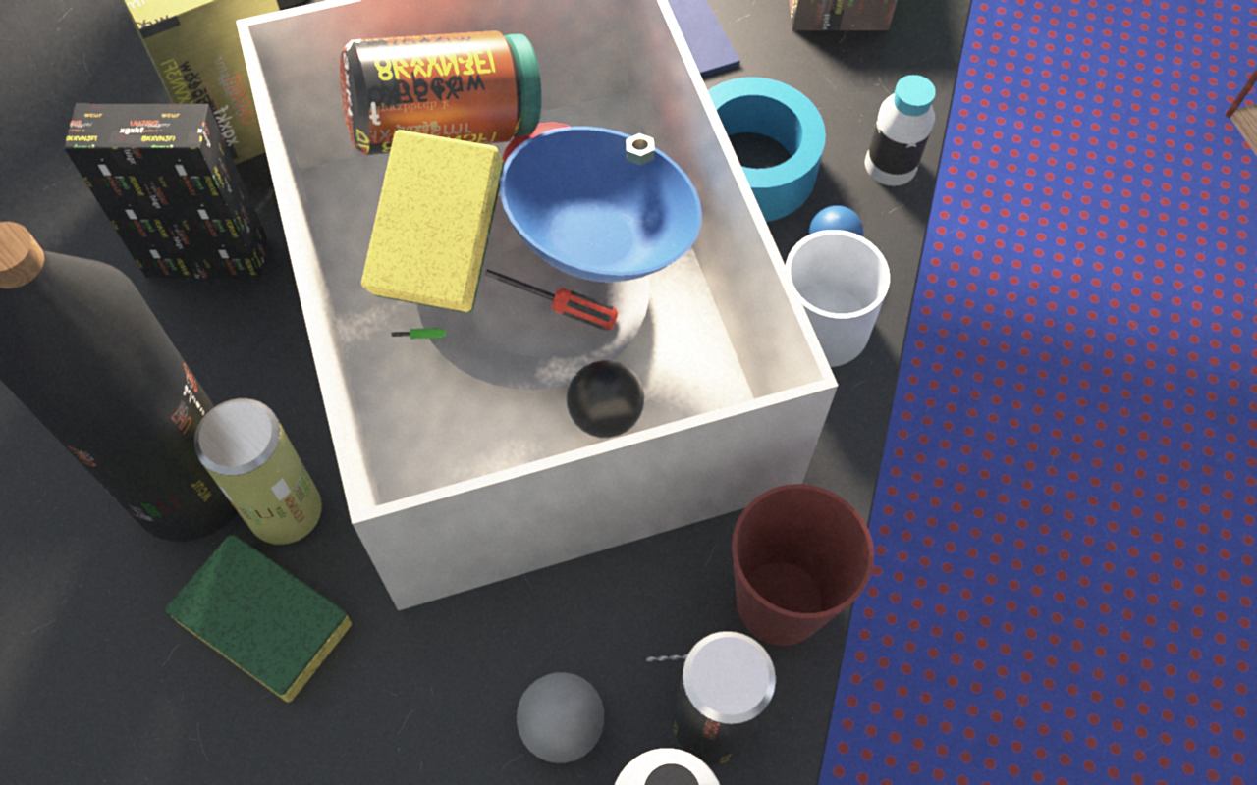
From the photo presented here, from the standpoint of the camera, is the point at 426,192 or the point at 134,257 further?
the point at 134,257

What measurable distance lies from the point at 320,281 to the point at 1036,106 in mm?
1584

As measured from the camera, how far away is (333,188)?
3.311ft

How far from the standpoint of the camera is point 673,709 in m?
0.822

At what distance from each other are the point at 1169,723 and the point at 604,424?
45.13 inches

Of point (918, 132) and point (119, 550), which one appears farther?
point (918, 132)

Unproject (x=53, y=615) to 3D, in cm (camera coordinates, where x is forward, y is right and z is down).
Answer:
(84.6, -39.9, 15.5)

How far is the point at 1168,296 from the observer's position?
1.938 meters

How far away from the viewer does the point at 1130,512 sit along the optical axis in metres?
1.770

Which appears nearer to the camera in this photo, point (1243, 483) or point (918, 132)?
point (918, 132)

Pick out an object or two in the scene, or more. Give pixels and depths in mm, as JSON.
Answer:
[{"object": "nut", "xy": [639, 144], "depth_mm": 890}, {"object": "mug", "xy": [839, 287], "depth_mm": 970}]

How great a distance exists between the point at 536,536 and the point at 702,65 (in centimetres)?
48.0

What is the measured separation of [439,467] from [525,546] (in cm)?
11.6

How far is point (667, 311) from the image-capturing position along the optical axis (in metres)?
0.960

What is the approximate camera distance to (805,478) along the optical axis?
900 millimetres

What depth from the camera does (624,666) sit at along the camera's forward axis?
0.835 meters

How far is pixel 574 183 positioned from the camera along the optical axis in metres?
0.901

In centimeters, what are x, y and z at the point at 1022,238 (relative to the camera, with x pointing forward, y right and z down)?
(198.4, 64.1, -25.0)
